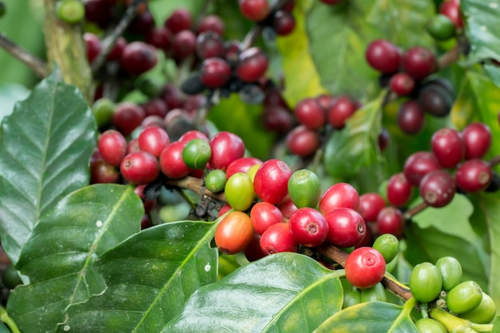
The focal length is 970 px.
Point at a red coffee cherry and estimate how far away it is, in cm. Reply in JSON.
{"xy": [272, 180], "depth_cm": 34.2}
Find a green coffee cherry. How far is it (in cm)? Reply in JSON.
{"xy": [425, 282], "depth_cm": 31.7}
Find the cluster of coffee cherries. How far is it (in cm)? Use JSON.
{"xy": [446, 168], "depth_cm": 45.8}
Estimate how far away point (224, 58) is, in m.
0.53
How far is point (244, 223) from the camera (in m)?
0.34
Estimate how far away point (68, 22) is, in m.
0.47
